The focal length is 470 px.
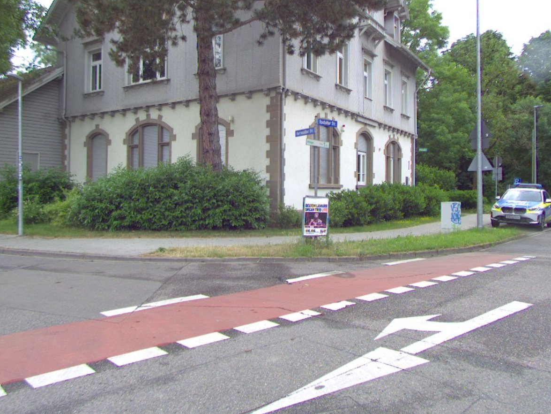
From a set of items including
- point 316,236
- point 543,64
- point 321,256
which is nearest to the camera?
point 321,256

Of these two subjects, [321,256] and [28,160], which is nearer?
[321,256]

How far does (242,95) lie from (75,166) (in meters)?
10.6

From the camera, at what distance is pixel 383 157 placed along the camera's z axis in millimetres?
25388

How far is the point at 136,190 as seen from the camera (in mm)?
13126

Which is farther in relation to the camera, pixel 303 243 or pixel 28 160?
pixel 28 160

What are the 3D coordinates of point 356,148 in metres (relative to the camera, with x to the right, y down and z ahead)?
(3.80, -2.68, 22.14)

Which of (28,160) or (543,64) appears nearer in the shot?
(28,160)

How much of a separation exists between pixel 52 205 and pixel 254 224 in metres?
6.53

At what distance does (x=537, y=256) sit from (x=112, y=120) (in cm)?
1745

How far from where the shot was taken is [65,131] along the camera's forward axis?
22.9m

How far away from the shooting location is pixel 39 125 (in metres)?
22.1

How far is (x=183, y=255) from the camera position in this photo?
9963mm

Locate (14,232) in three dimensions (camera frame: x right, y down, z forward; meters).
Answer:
(-7.90, 0.74, 13.68)

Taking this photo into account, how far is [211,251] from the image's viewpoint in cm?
1013

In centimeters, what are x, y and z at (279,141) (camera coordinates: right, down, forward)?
(14, -221, 1624)

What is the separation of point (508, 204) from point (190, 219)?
12.9m

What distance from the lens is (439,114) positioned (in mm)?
37447

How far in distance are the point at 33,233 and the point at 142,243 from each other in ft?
13.5

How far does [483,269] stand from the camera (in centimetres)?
882

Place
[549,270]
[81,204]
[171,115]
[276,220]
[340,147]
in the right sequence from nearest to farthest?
[549,270], [81,204], [276,220], [171,115], [340,147]

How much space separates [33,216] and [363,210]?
11277 mm

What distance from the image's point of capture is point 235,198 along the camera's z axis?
1358 cm
